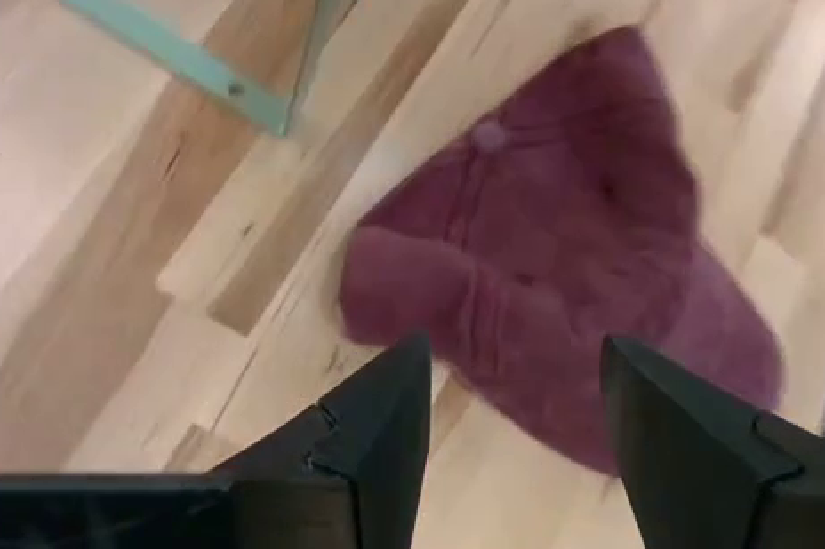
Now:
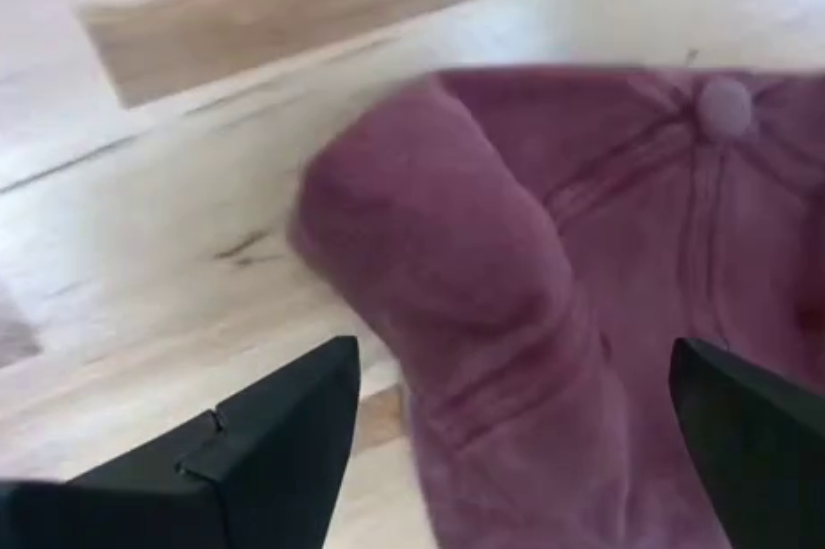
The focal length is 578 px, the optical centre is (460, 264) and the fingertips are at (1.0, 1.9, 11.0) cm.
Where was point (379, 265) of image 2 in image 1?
[394, 314]
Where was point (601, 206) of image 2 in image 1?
[472, 220]
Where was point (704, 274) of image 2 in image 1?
[544, 210]
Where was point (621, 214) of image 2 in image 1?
[485, 216]
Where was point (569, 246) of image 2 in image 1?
[473, 249]
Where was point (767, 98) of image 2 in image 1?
[504, 118]
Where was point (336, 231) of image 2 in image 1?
[368, 314]
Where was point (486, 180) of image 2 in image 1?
[410, 251]
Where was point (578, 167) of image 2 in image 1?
[449, 214]
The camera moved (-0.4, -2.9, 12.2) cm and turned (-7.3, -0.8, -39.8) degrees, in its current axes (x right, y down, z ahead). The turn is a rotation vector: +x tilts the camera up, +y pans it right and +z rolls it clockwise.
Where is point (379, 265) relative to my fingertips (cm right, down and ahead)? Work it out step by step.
Same point in image 1: (394, 314)
Lens distortion: small
Without the rotation = (394, 314) rotated by (7.3, 0.8, 39.8) degrees = (409, 195)
Parallax in y = 195 - 265 = -70 px
Pixels from centre = 195 - 264 = -69 px
Depth = (focal length * move down - pixels from centre * move ahead) / parallax = (578 * (-2.9) - (-69) * 12.2) / (-70) = (-1676.2 - (-841.8)) / (-70) = -834.4 / (-70) = 11.9 cm
Right of the camera = (x - centre x) * depth / focal length = (379 - 460) * 11.9 / 578 = -1.7 cm
Down from the camera = (y - centre y) * depth / focal length = (265 - 264) * 11.9 / 578 = 0.0 cm
Offset = (right, down, depth) - fingertips = (-1.7, 0.0, 11.9) - (1.0, 1.9, 11.0) = (-2.7, -1.9, 0.9) cm
Would the fingertips close on that exact spot? no
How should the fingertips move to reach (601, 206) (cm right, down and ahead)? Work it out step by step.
Same point in image 1: (472, 220)
Lens distortion: small
Without the rotation = (472, 220) rotated by (7.3, 0.8, 39.8) degrees = (530, 172)
Parallax in x = 530 - 601 = -71 px
Pixels from centre = 530 - 460 = 70 px
Depth = (focal length * move right - pixels from centre * move ahead) / parallax = (578 * (-0.4) - 70 * 12.2) / (-71) = (-231.2 - 854) / (-71) = -1085.2 / (-71) = 15.3 cm
Right of the camera = (x - centre x) * depth / focal length = (601 - 460) * 15.3 / 578 = 3.7 cm
Down from the camera = (y - centre y) * depth / focal length = (206 - 264) * 15.3 / 578 = -1.5 cm
Offset = (right, down, depth) - fingertips = (3.7, -1.5, 15.3) - (1.0, 1.9, 11.0) = (2.7, -3.4, 4.3) cm
Would the fingertips close on that exact spot? no
